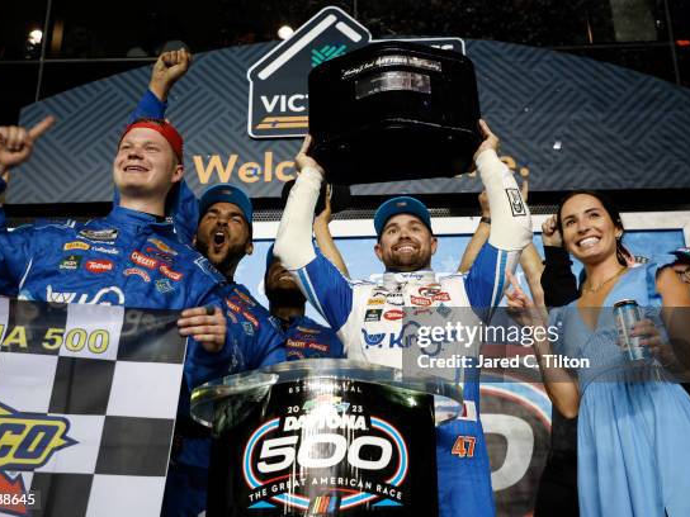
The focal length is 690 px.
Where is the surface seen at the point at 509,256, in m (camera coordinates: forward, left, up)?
(2.34, -0.55, 0.01)

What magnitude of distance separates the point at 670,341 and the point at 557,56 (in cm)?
278

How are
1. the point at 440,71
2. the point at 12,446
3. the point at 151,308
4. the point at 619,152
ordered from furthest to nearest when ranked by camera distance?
the point at 619,152
the point at 440,71
the point at 151,308
the point at 12,446

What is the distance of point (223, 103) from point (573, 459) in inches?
115

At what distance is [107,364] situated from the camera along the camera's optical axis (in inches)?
61.9

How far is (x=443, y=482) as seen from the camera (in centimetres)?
209

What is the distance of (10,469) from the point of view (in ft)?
4.70

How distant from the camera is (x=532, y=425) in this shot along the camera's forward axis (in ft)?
9.73

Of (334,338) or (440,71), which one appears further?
(334,338)

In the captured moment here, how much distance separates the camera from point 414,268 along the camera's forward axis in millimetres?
2732

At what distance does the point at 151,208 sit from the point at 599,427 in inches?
60.4

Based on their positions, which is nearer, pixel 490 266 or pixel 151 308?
pixel 151 308

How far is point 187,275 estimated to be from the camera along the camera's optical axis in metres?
2.06

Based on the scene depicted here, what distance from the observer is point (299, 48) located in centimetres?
416

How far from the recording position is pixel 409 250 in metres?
2.73

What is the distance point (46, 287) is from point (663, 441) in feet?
5.66

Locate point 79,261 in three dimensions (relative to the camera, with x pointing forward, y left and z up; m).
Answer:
(1.96, 0.76, -0.01)

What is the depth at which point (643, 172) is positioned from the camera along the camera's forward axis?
390 cm

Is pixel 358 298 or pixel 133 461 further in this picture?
pixel 358 298

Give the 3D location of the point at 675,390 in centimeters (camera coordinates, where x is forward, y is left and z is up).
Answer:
(192, -91, -36)

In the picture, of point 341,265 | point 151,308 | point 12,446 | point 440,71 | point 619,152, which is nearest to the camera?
point 12,446

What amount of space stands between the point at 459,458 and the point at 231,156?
2465 mm

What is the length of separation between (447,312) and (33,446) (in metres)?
1.41
